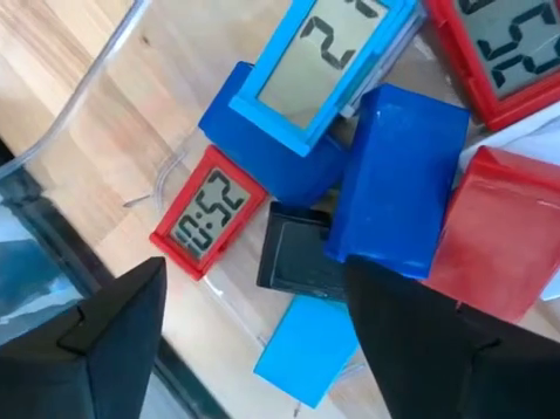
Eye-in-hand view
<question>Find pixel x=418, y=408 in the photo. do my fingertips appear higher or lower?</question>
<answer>higher</answer>
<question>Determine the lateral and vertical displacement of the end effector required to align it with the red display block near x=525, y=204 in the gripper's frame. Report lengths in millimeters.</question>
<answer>right: 82 / up: 16</answer>
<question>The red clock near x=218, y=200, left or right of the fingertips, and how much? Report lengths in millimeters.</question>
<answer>left: 13</answer>
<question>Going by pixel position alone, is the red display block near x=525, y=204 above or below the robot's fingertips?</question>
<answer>above</answer>
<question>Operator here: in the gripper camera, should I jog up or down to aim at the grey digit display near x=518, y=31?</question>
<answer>up</answer>
